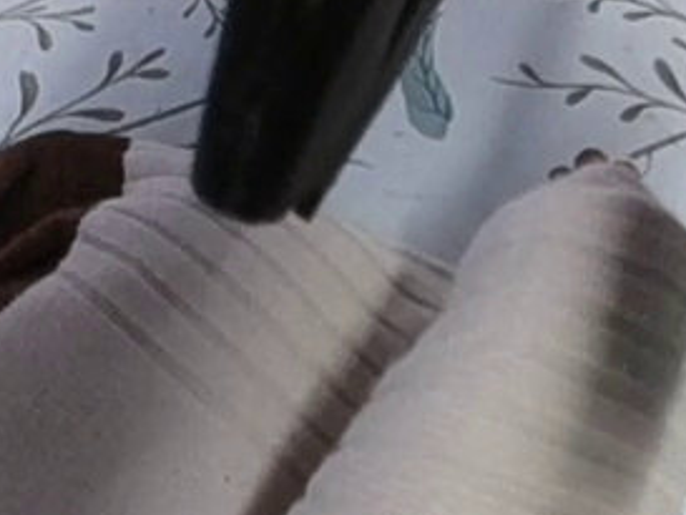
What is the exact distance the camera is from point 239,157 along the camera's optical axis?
0.164 ft

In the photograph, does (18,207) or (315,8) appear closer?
(315,8)

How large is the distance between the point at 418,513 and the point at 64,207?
7.3 cm

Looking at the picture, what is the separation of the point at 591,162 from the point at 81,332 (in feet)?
0.302

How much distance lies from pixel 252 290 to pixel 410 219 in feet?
0.121

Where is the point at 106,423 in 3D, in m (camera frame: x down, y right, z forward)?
(0.020, -0.030, 0.104)

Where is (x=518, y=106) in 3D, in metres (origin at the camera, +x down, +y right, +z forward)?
(-0.028, 0.032, 0.154)

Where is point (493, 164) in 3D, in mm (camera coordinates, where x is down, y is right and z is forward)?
(-16, 26, 147)

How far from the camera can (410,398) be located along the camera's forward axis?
0.276 ft

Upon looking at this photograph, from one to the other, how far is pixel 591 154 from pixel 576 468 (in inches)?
3.31

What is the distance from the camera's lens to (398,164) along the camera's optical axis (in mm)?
145

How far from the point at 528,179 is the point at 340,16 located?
0.341ft

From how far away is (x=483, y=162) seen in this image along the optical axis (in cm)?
14.6

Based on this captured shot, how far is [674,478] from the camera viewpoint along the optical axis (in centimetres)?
8.4

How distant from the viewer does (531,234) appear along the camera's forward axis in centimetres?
9.2

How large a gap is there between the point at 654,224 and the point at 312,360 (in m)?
0.047

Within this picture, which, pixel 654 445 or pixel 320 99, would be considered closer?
pixel 320 99

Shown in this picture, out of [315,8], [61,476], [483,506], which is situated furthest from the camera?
[61,476]

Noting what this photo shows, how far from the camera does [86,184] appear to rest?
123mm

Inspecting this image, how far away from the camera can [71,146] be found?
12.7 cm

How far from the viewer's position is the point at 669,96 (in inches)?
6.22

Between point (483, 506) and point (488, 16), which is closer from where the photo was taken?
point (483, 506)

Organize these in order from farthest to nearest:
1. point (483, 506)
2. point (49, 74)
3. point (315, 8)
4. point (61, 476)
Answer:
point (49, 74)
point (61, 476)
point (483, 506)
point (315, 8)
